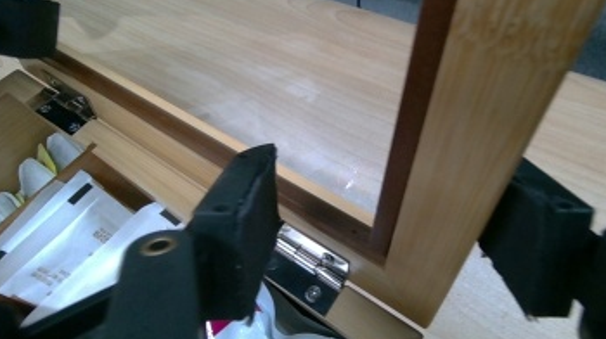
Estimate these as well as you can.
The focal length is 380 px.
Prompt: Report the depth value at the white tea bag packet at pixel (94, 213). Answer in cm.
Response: Its depth is about 15.7 centimeters.

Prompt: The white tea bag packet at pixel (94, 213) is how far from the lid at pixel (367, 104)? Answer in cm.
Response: I'd say 16.5 centimeters.

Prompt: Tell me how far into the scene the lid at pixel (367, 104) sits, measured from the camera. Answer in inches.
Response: Close to 10.0 inches.

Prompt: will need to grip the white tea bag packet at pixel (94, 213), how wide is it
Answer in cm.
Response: Something like 2.0 centimeters.

